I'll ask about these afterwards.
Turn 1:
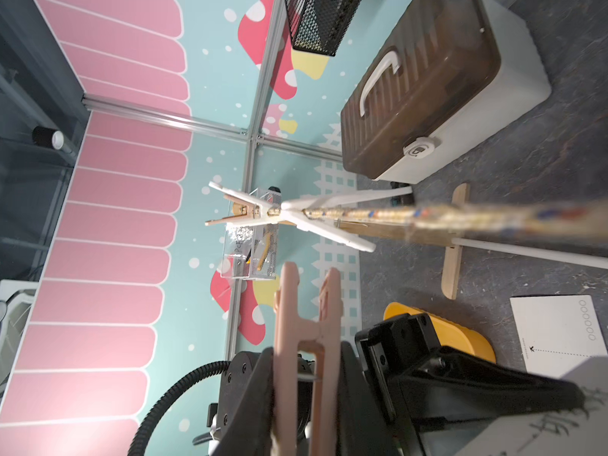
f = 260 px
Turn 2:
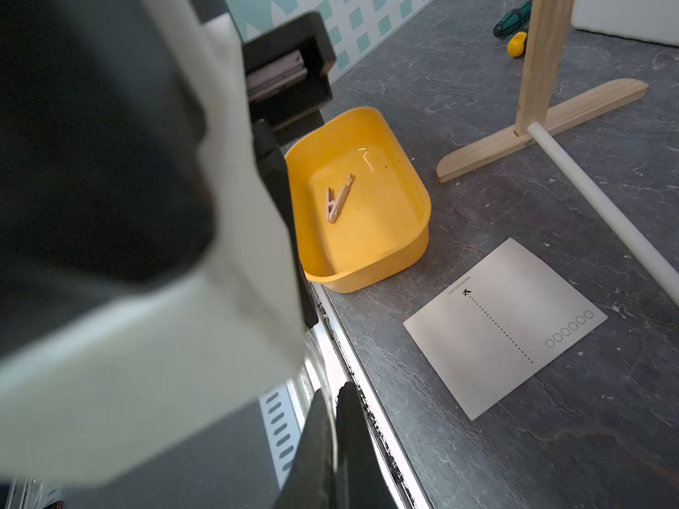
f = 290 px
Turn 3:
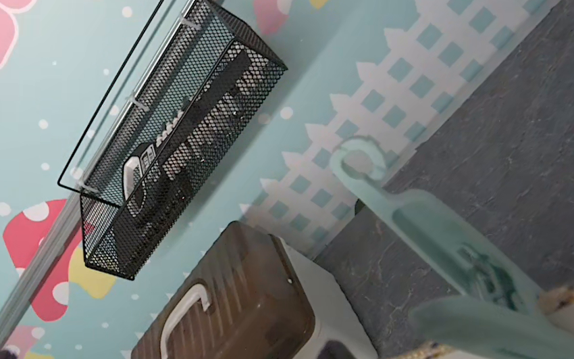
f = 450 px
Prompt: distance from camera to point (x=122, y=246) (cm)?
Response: 62.0 cm.

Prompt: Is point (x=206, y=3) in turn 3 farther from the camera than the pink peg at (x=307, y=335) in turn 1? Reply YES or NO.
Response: YES.

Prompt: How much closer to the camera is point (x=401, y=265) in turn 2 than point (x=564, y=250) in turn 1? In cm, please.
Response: 5.4 cm.

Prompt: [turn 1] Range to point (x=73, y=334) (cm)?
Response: 66.1 cm.

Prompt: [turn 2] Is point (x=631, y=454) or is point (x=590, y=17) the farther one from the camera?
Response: Point (x=590, y=17).

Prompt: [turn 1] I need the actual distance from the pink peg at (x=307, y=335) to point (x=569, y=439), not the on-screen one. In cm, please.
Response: 12.5 cm.

